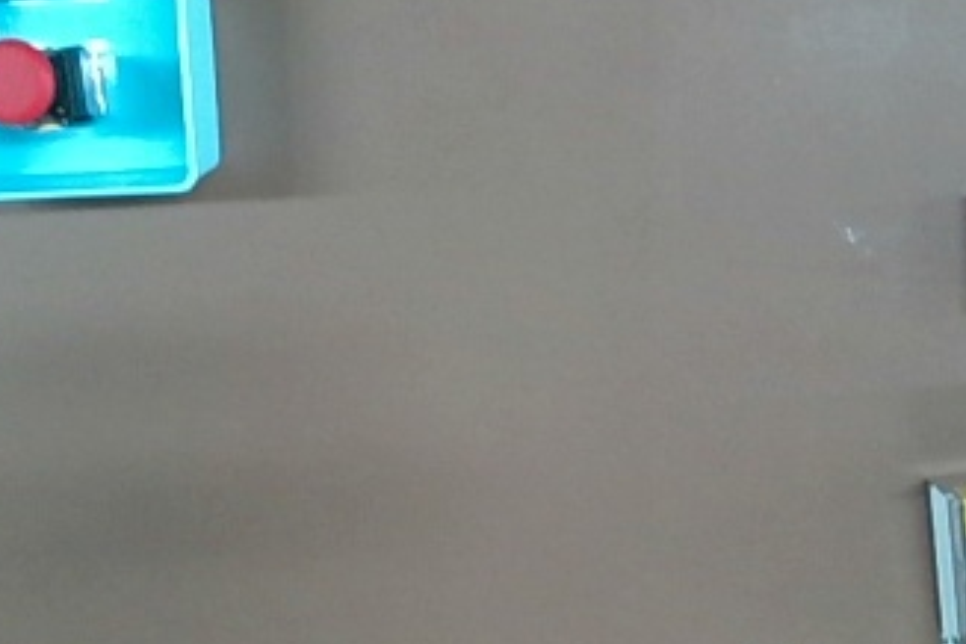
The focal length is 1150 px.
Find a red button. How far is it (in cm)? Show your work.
Pixel: (13, 75)
Edges: (11, 39), (11, 122)
Apparent span = 122 - 39 = 83 px
True span ≈ 3.7 cm
Depth = focal length * true span / apparent span = 1150 * 3.7 / 83 = 51.3 cm
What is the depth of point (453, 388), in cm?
59.5
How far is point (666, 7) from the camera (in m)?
0.571
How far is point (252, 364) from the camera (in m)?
0.597
